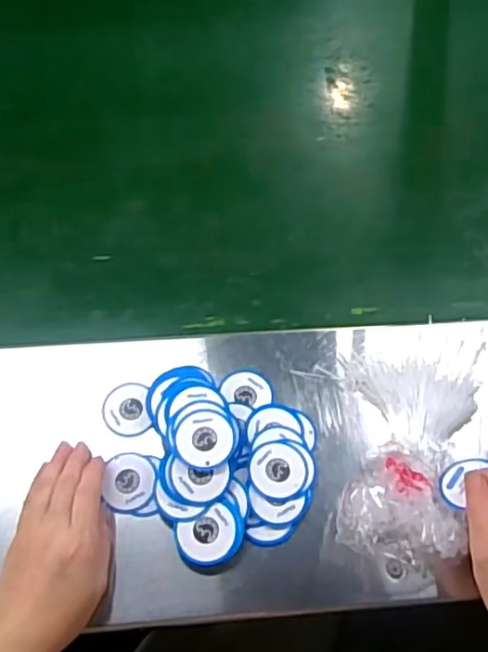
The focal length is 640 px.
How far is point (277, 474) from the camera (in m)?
0.519
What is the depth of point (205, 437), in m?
0.512
